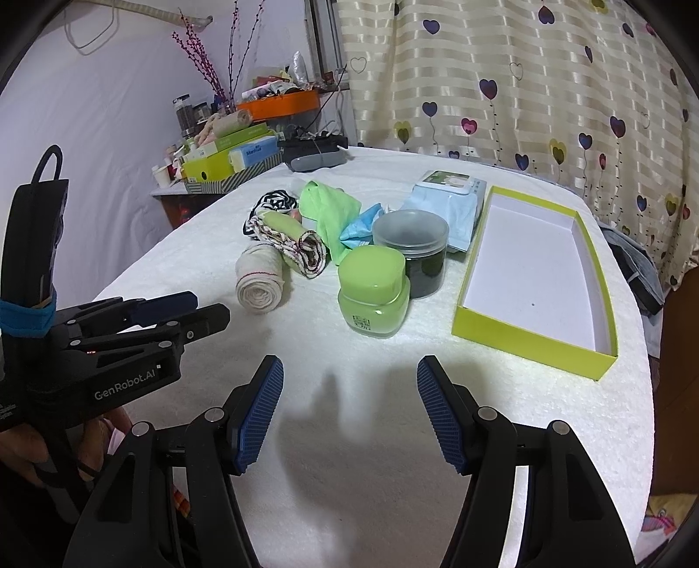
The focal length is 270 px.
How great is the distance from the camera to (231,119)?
661mm

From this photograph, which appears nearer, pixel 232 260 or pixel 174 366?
pixel 174 366

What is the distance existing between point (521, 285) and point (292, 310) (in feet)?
0.765

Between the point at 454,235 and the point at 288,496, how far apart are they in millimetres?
267

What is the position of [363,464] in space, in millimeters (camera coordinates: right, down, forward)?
(10, 109, 146)

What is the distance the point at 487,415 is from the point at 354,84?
81.4 centimetres

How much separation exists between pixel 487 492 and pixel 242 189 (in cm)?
64.5

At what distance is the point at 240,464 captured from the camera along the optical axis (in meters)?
0.061

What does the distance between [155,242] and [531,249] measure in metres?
1.386

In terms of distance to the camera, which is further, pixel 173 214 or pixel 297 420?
pixel 173 214

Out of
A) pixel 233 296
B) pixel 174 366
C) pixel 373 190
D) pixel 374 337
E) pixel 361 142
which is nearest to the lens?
pixel 174 366

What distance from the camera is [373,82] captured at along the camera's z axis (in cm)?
58.1

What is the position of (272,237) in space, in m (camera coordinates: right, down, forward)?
(-0.081, -0.059, 0.279)

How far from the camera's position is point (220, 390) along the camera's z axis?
7.70 inches

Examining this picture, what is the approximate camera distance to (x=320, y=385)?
194mm

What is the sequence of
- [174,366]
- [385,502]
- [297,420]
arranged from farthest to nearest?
[297,420], [385,502], [174,366]

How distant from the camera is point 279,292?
0.813 feet

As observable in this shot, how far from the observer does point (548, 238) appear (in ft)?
0.959

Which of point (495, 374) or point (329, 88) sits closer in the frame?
point (495, 374)

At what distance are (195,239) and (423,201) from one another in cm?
36.8

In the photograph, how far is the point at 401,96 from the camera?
0.613 metres

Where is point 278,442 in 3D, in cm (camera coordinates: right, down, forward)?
(-4.8, 10.3, 16.1)

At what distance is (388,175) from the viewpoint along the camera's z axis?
49.0 centimetres
